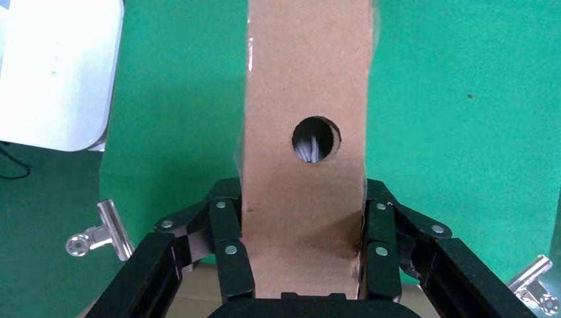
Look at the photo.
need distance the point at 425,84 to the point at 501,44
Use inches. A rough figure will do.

roughly 4 inches

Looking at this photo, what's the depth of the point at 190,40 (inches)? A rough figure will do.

It's 14 inches away.

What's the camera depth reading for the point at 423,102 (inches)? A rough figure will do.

Depth: 14 inches.

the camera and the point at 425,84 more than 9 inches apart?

Yep

